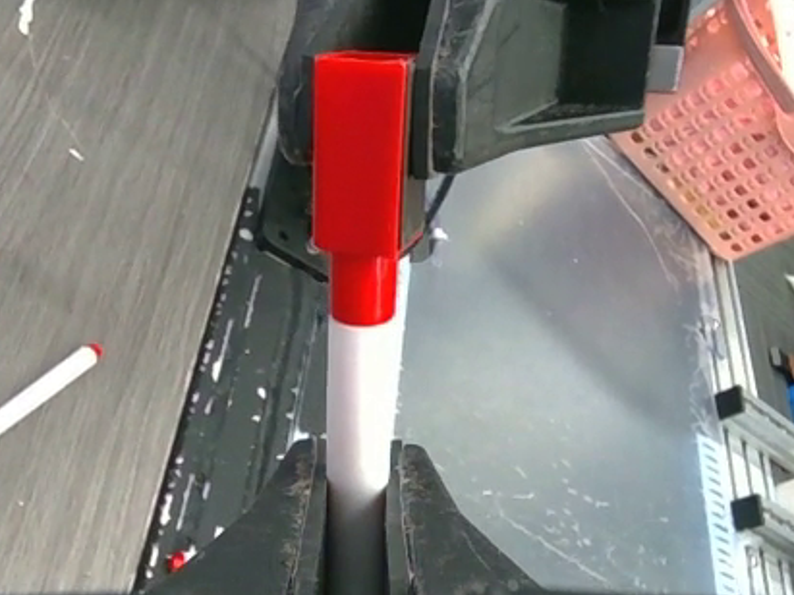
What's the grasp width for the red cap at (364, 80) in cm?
1.1 cm

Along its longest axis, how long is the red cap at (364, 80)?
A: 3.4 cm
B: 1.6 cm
A

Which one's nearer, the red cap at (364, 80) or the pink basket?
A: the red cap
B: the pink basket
A

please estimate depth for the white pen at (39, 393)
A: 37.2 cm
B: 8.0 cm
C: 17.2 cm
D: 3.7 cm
A

